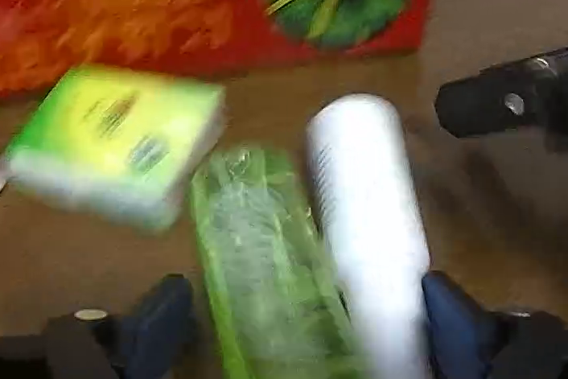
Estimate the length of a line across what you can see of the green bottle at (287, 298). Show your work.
True size ≈ 2.9 cm
Edge pixels: (212, 314), (336, 288)
Size in the image = √((336 - 212)² + (314 - 288)²) = 127 px
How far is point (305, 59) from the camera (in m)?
0.247
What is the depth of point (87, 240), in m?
0.186
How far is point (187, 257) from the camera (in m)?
0.182
